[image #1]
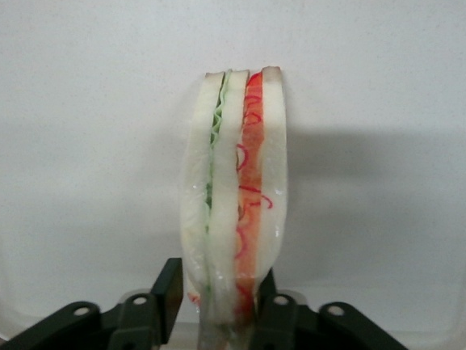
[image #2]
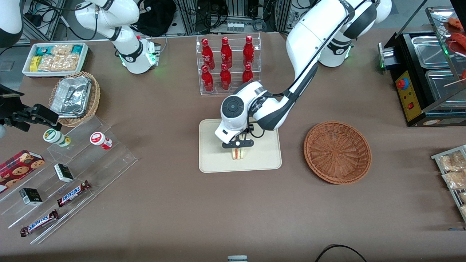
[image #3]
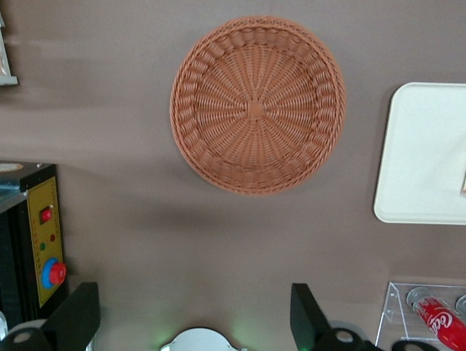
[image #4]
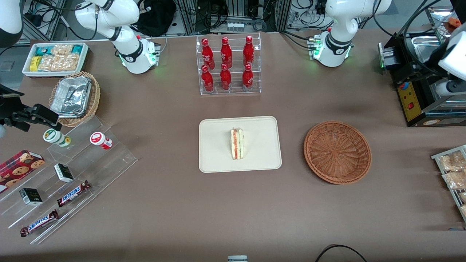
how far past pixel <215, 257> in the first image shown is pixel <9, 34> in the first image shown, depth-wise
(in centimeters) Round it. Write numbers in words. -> Seven centimetres
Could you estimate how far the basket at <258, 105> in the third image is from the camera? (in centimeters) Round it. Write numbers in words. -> Fifty-nine centimetres
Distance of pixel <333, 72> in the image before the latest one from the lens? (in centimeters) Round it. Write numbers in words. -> Fifty-three centimetres
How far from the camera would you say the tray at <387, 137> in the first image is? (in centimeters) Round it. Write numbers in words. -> Twenty centimetres
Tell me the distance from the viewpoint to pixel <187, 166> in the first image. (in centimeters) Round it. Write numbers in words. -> Fourteen centimetres
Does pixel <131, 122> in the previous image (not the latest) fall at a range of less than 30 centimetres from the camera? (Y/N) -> N
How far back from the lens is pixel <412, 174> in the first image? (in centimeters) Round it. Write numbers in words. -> Twenty centimetres
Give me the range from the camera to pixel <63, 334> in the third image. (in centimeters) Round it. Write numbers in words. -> Eleven centimetres
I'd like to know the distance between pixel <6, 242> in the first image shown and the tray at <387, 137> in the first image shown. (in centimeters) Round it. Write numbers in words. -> Twenty-eight centimetres
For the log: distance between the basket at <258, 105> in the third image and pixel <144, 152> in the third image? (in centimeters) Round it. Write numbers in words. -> Twenty-three centimetres
